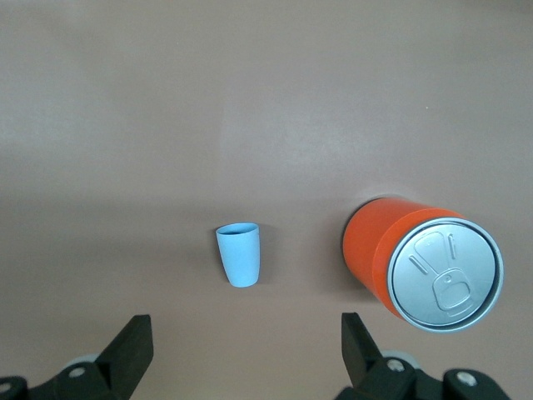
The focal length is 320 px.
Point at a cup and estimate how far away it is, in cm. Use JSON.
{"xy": [237, 239], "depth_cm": 56.2}
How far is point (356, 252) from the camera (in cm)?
53.8
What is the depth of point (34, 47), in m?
0.570
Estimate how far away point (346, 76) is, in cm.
59.3
